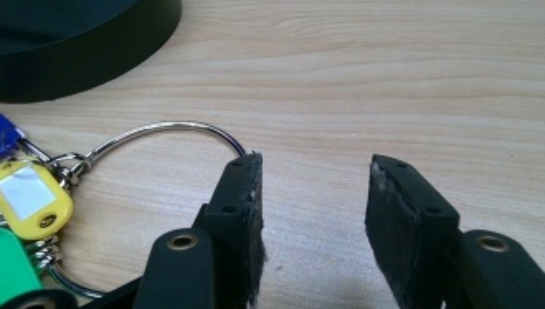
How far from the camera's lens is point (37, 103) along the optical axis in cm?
20.1

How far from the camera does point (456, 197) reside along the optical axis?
13.9cm

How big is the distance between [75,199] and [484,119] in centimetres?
18.7

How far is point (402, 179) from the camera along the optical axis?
0.084 meters

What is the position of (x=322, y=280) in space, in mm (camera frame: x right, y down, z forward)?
(18, 44, 124)

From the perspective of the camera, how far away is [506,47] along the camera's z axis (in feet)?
0.632

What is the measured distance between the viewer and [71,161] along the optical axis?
0.170 meters

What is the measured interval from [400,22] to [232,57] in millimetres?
103

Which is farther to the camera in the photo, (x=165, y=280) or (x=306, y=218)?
(x=306, y=218)

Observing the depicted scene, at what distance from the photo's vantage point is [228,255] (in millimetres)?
73

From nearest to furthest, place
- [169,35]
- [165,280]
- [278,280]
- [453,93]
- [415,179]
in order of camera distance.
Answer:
[165,280] → [415,179] → [278,280] → [453,93] → [169,35]

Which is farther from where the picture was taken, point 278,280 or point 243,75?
point 243,75

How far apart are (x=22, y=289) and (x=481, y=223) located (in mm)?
165

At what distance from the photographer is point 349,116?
6.77 inches

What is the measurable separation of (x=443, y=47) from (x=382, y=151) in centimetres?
8.4

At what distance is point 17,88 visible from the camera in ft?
0.642

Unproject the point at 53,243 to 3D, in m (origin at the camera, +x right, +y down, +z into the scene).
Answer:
(-0.084, 0.034, 0.139)

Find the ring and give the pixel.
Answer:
(172, 128)
